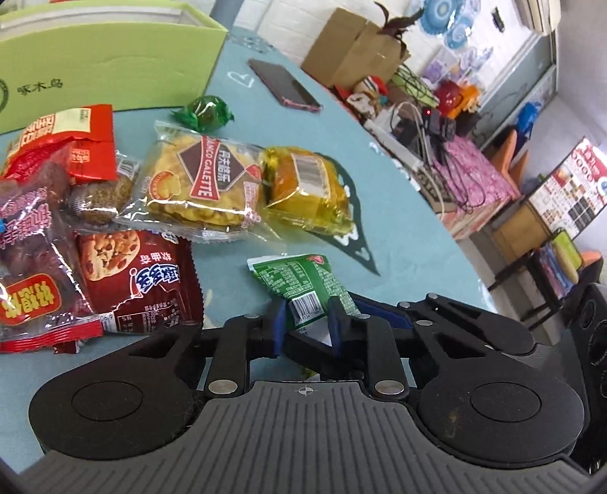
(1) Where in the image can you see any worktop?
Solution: (398, 228)
